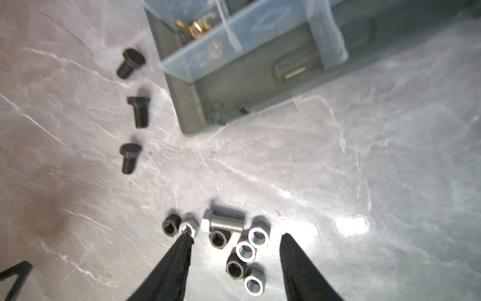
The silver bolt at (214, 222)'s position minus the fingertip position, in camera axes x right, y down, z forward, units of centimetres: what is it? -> (-2.4, 3.4, 10.8)
